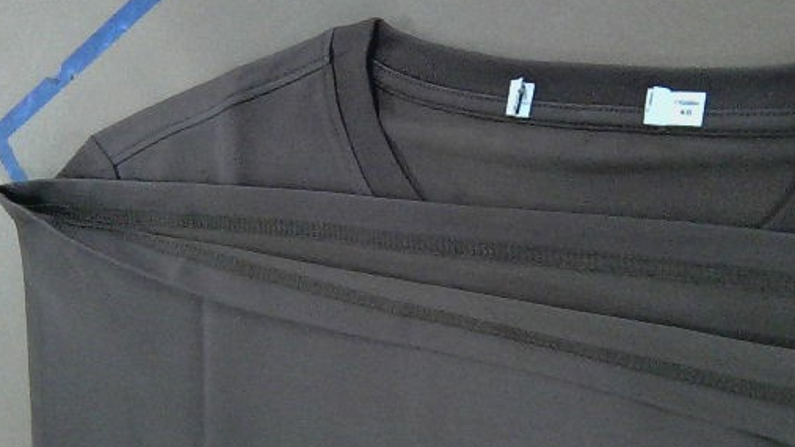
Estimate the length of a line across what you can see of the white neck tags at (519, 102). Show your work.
Actual span ≈ 1.5 cm
Endpoints: (517, 117), (523, 77)
Span in the image = √((523 - 517)² + (117 - 77)²) = 40 px
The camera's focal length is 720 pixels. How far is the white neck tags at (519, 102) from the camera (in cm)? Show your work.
Distance from the camera = focal length · actual span / span in the image = 720 · 1.5 / 40 = 27.0 cm
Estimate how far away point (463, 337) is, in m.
0.295
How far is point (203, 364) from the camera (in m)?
0.343
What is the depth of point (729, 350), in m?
0.253
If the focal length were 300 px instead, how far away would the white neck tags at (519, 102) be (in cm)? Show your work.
Distance from the camera = focal length · actual span / span in the image = 300 · 1.5 / 40 = 11.2 cm
